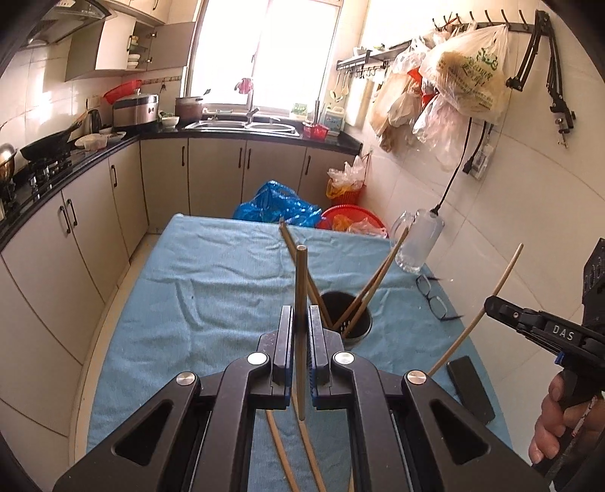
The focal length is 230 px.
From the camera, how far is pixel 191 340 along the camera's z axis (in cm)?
30.4

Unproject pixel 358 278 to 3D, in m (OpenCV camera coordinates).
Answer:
(0.127, 0.057, 0.496)

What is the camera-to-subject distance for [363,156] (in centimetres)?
130.5

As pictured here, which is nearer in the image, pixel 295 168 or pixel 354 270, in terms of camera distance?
pixel 354 270

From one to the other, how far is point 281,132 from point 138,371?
144.5cm

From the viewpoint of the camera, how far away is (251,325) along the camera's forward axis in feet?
1.16

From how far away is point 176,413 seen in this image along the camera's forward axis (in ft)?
0.15

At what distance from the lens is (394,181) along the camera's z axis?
0.98m

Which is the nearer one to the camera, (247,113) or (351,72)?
(351,72)

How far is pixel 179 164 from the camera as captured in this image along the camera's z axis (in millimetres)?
1246

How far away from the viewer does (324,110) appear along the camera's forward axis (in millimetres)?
1537

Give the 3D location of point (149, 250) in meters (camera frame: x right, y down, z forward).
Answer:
(-1.068, -0.012, 1.395)

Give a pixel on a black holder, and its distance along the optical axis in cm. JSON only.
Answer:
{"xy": [350, 320], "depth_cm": 31.5}

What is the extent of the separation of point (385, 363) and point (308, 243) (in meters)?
0.33

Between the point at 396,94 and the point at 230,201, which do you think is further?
the point at 230,201

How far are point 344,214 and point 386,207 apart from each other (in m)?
0.22

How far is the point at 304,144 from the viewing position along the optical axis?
1.30 m

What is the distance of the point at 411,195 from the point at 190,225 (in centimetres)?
82.1
